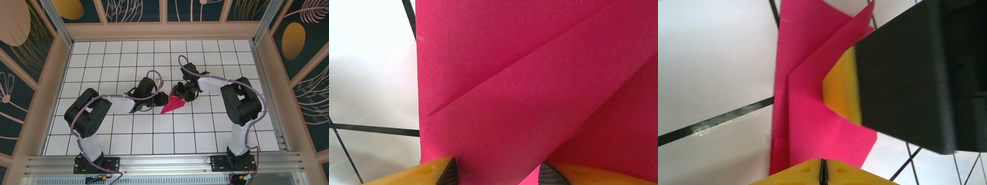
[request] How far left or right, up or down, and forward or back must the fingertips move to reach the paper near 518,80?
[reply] 4 millimetres to the right, 38 millimetres up, 2 millimetres back
